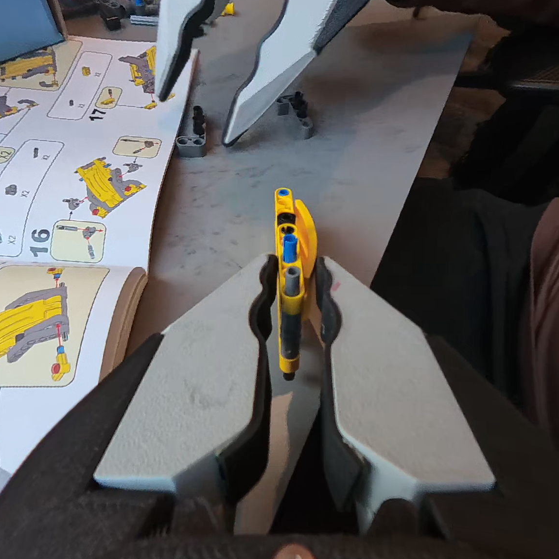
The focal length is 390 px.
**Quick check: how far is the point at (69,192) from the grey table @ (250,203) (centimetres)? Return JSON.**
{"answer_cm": 8.3}

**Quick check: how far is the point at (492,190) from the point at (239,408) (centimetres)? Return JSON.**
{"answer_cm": 96.8}

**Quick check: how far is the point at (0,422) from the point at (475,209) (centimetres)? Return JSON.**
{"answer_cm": 33.1}

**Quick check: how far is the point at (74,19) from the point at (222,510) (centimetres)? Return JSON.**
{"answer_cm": 33.2}

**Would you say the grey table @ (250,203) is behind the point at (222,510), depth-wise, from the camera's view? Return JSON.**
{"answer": true}

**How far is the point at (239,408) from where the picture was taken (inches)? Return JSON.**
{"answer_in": 3.0}

